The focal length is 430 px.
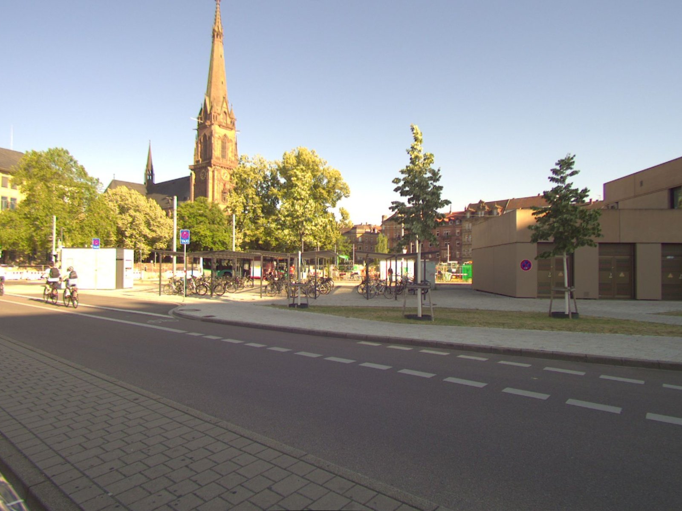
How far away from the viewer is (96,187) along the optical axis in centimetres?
7135

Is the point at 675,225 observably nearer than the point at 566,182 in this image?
No

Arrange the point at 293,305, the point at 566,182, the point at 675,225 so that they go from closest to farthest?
1. the point at 566,182
2. the point at 293,305
3. the point at 675,225

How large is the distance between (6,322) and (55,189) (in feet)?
233

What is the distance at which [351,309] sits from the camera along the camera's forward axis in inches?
754

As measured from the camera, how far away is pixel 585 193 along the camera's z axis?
15.7 m

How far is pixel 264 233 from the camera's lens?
66691 millimetres

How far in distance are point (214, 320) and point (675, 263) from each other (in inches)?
914

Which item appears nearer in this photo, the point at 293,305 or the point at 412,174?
the point at 412,174

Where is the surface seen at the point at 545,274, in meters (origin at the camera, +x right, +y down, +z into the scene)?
(10.59, 0.94, 22.73)

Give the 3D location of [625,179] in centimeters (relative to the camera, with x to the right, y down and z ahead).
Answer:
(1847, -479, 2881)

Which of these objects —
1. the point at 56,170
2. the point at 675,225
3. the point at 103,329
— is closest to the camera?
the point at 103,329

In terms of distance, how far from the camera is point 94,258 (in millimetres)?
28286

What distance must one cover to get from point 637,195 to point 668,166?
3036mm

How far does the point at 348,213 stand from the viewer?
71.0 m

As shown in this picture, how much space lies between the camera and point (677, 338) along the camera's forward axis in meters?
10.2

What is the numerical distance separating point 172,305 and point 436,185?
11150 millimetres

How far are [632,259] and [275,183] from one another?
5814 cm

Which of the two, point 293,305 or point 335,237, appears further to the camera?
point 335,237

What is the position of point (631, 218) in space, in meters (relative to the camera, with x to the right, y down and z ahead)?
(14.68, -1.85, 22.39)

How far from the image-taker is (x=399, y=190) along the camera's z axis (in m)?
14.0

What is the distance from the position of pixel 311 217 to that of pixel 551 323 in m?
10.0

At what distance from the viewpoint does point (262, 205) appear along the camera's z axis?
68884mm
